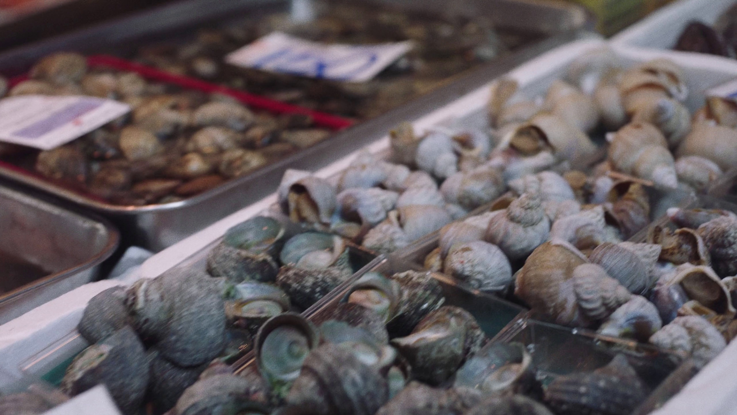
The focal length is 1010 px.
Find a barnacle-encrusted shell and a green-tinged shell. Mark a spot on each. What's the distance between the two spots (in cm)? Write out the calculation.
Barnacle-encrusted shell: at (441, 343), depth ≈ 71.8 cm
Green-tinged shell: at (193, 319), depth ≈ 74.3 cm
Gap in the image plane ≈ 18.1 cm
Depth gap = 74.3 − 71.8 = 2.5 cm
Straight-line distance = √(gap in the image plane² + depth gap²) = √(18.1² + 2.5²) = 18.3 cm
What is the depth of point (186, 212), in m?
0.96
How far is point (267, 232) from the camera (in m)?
0.90
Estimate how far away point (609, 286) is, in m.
0.75
